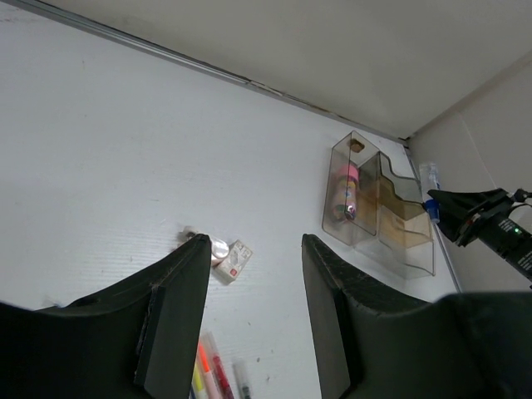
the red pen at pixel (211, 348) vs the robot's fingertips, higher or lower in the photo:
lower
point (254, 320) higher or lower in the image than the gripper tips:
lower
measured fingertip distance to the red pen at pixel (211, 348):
30.2 centimeters
